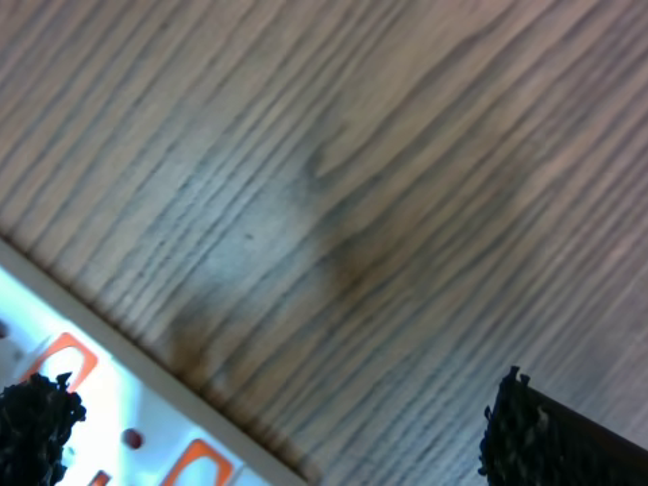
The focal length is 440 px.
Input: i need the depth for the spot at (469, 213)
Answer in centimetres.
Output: 15.5 cm
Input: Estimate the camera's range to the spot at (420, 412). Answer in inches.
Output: 6.1 in
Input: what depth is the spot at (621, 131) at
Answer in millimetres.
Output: 156 mm
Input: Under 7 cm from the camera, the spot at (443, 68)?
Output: Nope
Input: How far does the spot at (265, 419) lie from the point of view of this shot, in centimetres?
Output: 15.3 cm
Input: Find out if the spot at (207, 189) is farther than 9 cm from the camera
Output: Yep
